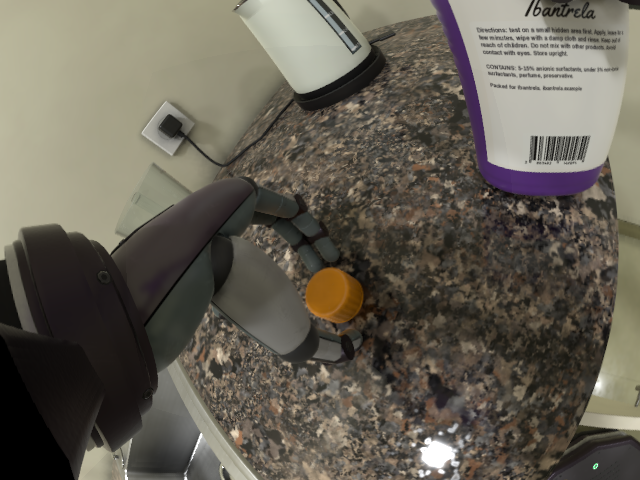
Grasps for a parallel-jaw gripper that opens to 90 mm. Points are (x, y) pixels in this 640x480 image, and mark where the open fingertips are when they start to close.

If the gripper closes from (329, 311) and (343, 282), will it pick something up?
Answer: No

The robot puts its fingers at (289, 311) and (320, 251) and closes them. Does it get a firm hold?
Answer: No

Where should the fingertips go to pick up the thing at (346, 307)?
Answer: [[321, 332], [355, 263]]

